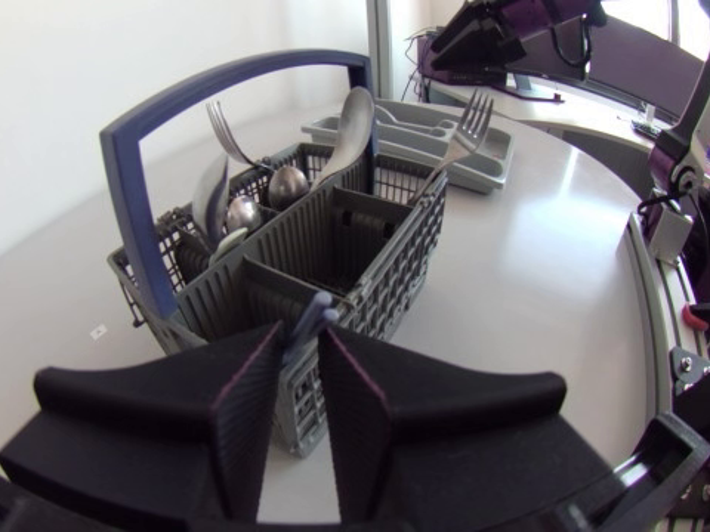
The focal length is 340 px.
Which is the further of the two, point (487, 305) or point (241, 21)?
point (241, 21)

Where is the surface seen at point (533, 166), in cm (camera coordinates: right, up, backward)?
(35.8, 18.4, -57.4)

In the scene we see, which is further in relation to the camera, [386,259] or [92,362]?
[92,362]

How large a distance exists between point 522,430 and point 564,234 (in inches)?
17.68

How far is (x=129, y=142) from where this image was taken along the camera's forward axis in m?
0.094

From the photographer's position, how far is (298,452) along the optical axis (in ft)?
0.615

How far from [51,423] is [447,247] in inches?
15.04

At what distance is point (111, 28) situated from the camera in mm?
398

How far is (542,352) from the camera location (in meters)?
0.262

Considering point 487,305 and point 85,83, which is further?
point 85,83

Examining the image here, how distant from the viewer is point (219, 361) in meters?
0.061

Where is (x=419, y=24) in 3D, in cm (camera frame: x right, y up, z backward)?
(44.7, 140.7, -159.5)

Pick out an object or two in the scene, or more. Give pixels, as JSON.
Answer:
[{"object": "thin pale blue handle", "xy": [311, 314]}]

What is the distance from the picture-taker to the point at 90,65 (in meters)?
0.400

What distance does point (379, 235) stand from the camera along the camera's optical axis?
0.830 ft

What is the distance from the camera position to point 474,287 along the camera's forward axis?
32.7 cm

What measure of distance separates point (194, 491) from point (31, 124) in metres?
0.681

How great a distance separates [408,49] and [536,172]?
1.178m
